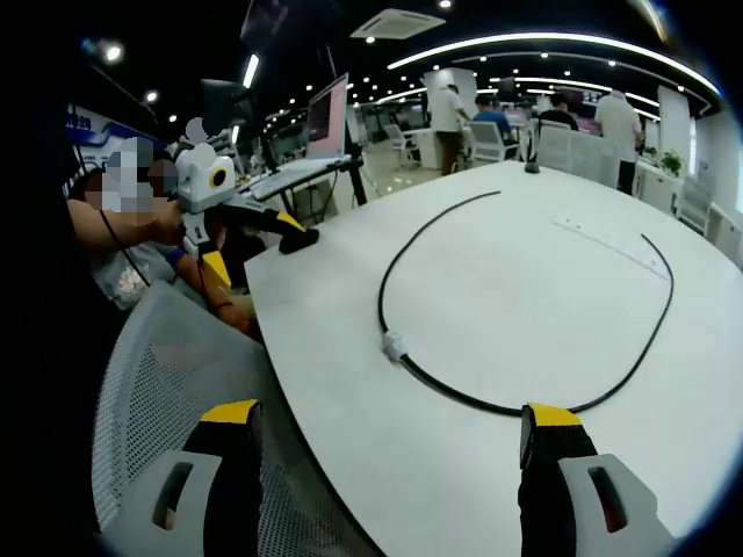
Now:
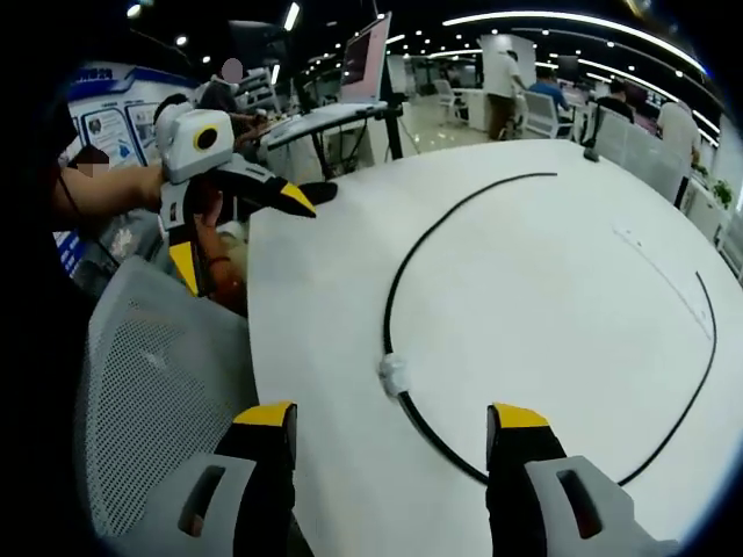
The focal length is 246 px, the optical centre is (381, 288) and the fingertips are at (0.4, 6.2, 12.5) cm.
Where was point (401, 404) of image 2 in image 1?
[404, 365]
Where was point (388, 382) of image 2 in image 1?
[390, 351]
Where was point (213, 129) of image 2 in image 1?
[223, 170]
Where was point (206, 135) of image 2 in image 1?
[218, 174]
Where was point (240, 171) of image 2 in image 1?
[242, 205]
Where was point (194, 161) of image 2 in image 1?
[209, 196]
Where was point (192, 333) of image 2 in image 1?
[216, 352]
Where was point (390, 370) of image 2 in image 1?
[391, 341]
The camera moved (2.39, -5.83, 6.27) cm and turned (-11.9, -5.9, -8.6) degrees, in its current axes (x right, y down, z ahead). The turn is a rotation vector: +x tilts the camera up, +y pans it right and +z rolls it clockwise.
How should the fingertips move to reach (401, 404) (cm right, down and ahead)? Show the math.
In image 1: (404, 365)
Lens distortion: small
With the camera's turn undone = (404, 365) rotated by (11.9, 5.9, 8.6) degrees = (421, 317)
Parallax in y = 317 - 404 = -87 px
Pixels from centre = 317 - 288 = 29 px
Depth = (focal length * move down - pixels from centre * move ahead) / parallax = (246 * (-5.83) - 29 * 6.27) / (-87) = (-1434.18 - 181.83) / (-87) = -1616.01 / (-87) = 18.6 cm
Right of the camera: about 1.6 cm
Down from the camera: about 9.6 cm
From the fingertips = (right, down, depth) - fingertips = (1.6, 9.6, 18.6) - (0.4, 6.2, 12.5) = (1.2, 3.4, 6.1) cm
Between the fingers? no
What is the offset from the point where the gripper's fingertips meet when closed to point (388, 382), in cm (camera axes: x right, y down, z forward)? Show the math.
In image 1: (390, 351)
Lens distortion: small
With the camera's turn undone = (390, 351) rotated by (11.9, 5.9, 8.6) degrees = (409, 301)
Parallax in y = 301 - 382 = -81 px
Pixels from centre = 301 - 288 = 13 px
Depth = (focal length * move down - pixels from centre * move ahead) / parallax = (246 * (-5.83) - 13 * 6.27) / (-81) = (-1434.18 - 81.51) / (-81) = -1515.69 / (-81) = 18.7 cm
Right of the camera: about 0.5 cm
Down from the camera: about 7.5 cm
From the fingertips = (right, down, depth) - fingertips = (0.5, 7.5, 18.7) - (0.4, 6.2, 12.5) = (0.1, 1.3, 6.2) cm
Between the fingers? no
